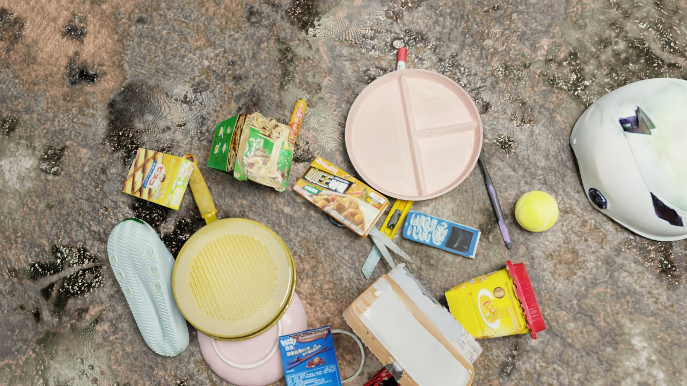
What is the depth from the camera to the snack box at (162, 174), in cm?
86.6
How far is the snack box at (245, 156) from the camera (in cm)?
83.8
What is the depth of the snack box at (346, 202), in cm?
83.4
